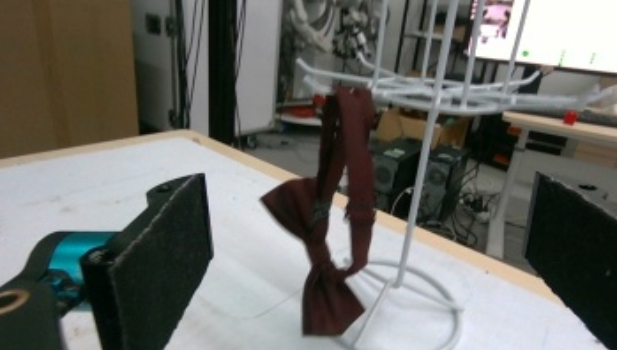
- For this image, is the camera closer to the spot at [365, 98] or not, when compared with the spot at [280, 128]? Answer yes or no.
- Yes.
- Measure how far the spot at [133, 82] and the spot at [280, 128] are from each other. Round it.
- Roughly 4 feet.
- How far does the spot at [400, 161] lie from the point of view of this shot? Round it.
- Roughly 6 feet.
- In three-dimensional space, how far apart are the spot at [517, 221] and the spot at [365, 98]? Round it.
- Roughly 7 feet.
